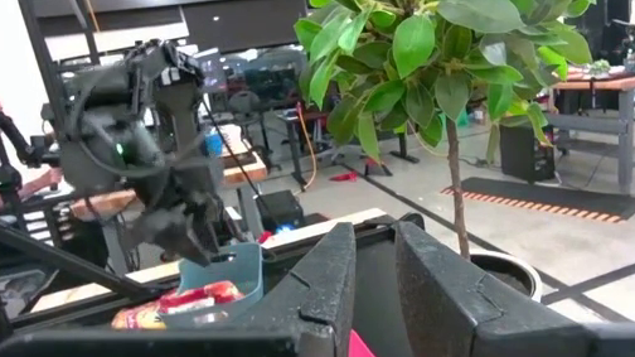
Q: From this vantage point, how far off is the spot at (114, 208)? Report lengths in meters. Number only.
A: 1.73
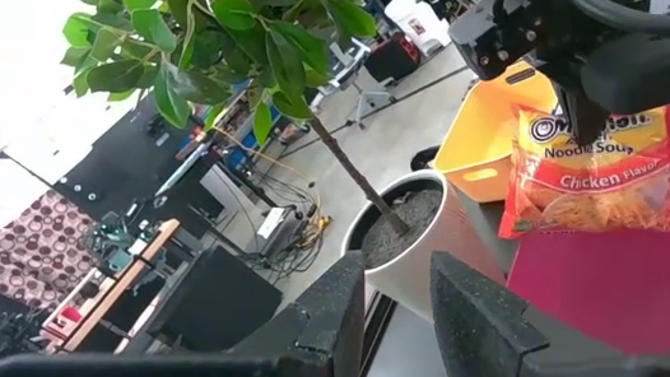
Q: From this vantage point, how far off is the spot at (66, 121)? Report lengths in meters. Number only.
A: 3.46
